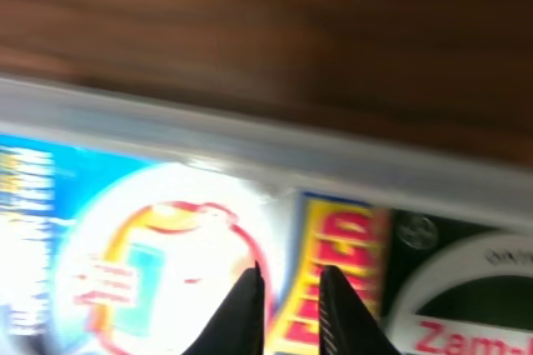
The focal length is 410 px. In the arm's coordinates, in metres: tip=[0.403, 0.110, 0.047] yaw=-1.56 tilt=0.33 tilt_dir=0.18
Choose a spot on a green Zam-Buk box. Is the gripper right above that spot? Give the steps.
Green Zam-Buk box: pixel (511, 304)
Spot straight below the gripper: (297, 251)
Offset right in the image ≈ 0.068 m
Offset up in the image ≈ -0.017 m
Image right, in the arm's axes = (cos(yaw), sin(yaw)) = (cos(-1.56), sin(-1.56)) = (0.011, -1.000)
Image up, in the arm's axes = (-sin(yaw), cos(yaw)) = (1.000, 0.011)
Move = offset right × image right + offset up × image up = 0.068 × (0.011, -1.000) + (-0.017) × (1.000, 0.011) = (-0.016, -0.068) m
Goal = tip + move = (0.403, 0.110) + (-0.016, -0.068) = (0.387, 0.042) m
Distance to move = √((-0.016)² + (-0.068)²) = 0.070 m
Lined up (within 0.02 m)? 0.070 ≥ 0.02, so no
